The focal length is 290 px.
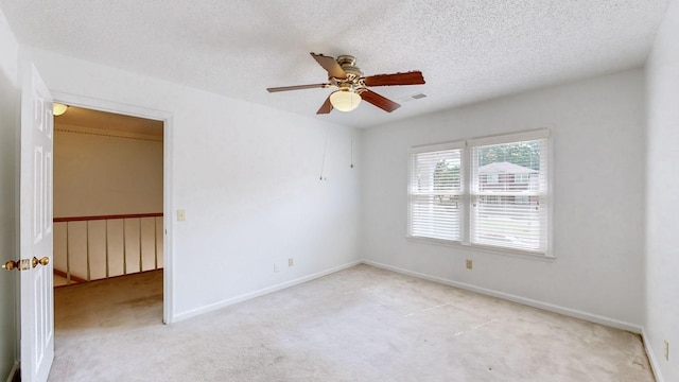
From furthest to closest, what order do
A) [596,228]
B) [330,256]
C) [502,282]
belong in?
[330,256] → [502,282] → [596,228]

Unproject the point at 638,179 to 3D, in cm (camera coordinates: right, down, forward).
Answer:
(280, -10, 270)

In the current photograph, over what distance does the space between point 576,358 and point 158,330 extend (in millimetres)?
3684

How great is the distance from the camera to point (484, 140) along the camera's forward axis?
367 cm

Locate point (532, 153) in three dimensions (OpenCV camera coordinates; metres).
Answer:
(2.22, -0.43, 3.32)

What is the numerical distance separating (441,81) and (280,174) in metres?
2.33

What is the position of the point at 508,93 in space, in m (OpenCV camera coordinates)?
(2.00, -1.15, 3.40)

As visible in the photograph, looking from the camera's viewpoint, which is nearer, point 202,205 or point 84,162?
point 202,205

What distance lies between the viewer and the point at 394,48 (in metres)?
2.33

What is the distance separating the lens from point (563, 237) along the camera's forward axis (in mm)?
3109

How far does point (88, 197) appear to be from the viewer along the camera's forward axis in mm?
5188

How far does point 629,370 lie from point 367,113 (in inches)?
143

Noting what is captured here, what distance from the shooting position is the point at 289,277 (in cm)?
409

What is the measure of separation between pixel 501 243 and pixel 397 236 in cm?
156

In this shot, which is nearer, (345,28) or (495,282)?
(345,28)

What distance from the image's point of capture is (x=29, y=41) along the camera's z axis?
7.28 ft

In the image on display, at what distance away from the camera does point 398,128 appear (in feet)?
15.3

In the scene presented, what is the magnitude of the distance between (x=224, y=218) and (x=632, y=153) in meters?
4.26

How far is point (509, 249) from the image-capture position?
3477 millimetres

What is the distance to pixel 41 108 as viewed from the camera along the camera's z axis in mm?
1944

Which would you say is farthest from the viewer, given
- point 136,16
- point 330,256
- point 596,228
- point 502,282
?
point 330,256

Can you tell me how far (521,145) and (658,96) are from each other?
1.28 meters

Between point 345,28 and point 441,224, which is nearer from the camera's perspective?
point 345,28
